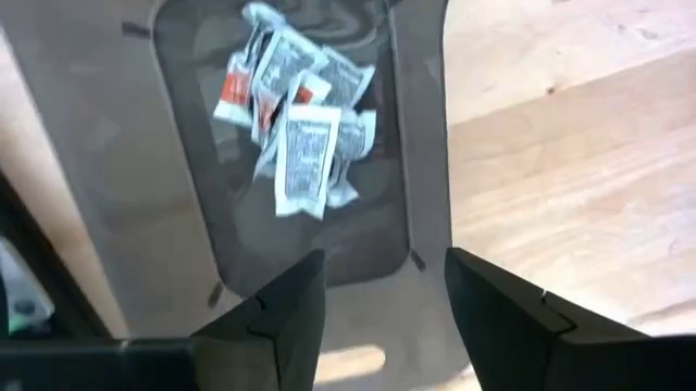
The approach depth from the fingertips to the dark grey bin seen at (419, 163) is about one hundred six millimetres.
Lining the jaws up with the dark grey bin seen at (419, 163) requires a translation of thirty millimetres right and four millimetres up.
